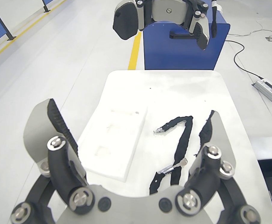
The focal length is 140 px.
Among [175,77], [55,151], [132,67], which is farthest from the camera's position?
[132,67]

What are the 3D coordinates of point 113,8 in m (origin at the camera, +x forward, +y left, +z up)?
(3.099, 0.512, 2.383)

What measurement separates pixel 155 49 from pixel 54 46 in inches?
87.87

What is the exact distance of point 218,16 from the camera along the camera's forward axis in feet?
2.174

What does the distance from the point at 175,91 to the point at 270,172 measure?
68.3 centimetres

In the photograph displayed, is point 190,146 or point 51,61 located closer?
point 190,146

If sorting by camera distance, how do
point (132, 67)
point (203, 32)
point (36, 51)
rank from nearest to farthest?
point (203, 32) < point (132, 67) < point (36, 51)

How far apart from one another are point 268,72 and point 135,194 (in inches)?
80.08

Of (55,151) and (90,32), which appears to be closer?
(55,151)

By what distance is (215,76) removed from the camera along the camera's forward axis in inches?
28.06

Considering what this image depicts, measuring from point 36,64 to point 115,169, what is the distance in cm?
223.7

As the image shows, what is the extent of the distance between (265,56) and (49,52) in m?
3.077

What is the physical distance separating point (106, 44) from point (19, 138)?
166.9 cm

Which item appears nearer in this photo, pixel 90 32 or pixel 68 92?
pixel 68 92

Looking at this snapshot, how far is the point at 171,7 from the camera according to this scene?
212 millimetres

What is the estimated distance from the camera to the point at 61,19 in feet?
9.816

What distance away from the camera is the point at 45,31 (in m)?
2.682

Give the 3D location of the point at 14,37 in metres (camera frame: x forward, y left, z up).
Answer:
(2.666, 2.445, 1.498)

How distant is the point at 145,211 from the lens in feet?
0.187

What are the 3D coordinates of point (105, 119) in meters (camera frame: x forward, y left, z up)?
(0.569, 0.121, -0.030)

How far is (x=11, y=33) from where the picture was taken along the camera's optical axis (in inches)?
105.85

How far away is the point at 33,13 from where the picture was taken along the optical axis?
3.097m

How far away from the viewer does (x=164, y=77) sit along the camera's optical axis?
739 mm
